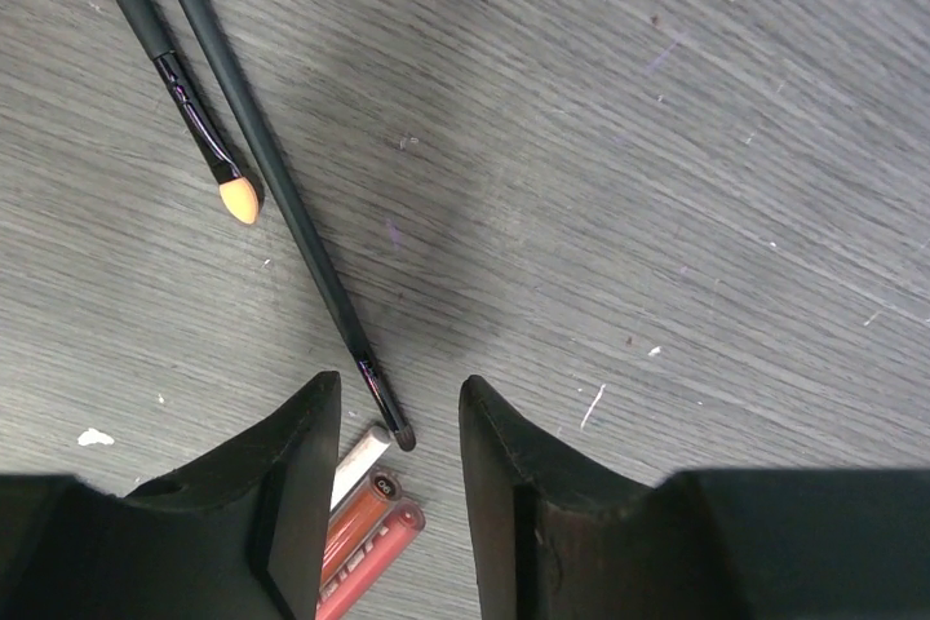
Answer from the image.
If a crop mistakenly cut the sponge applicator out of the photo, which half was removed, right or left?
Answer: left
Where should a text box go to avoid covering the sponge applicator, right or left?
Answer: right
